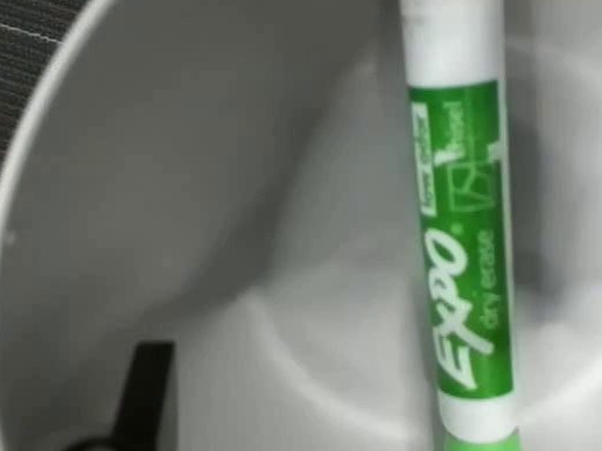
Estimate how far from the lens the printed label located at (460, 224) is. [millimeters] 163 millimeters.
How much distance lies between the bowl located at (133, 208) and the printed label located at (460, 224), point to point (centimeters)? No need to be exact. 6 centimeters.
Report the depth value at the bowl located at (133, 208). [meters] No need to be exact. 0.16 meters.
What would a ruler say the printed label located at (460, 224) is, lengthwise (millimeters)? 63 millimeters.
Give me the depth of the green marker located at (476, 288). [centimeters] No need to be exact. 17 centimeters.
